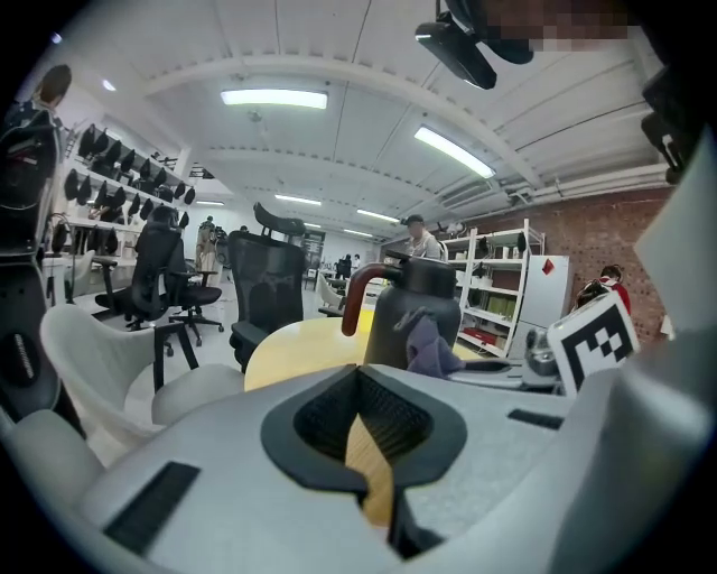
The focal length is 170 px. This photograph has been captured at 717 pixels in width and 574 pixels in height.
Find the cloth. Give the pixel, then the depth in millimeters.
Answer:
[434,346], 139 millimeters

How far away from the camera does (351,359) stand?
13.38 inches

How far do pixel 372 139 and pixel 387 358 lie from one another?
2940 millimetres

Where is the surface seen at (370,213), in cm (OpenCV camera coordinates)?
(38.4, -187.8, 435.3)

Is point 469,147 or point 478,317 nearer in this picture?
point 469,147

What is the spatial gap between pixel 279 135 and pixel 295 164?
66.1 cm

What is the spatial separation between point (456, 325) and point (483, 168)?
256.2 centimetres

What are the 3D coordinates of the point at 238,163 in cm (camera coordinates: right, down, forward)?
(-256.6, -261.6, 276.6)

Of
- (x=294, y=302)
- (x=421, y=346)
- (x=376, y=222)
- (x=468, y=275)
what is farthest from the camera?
(x=376, y=222)

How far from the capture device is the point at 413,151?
2.177 m

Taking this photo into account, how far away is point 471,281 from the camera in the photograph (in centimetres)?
256.2

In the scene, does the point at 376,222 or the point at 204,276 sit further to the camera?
the point at 376,222

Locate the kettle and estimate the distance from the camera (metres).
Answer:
[389, 326], 0.220 metres

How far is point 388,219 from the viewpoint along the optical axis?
4418 millimetres

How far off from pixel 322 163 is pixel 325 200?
1.854m

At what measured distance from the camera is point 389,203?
4270 millimetres

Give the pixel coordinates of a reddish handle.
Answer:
[353,299]

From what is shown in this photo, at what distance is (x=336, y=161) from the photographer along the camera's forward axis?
2.812 metres

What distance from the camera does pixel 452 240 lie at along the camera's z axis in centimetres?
304.7

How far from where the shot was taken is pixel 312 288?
5.231 meters
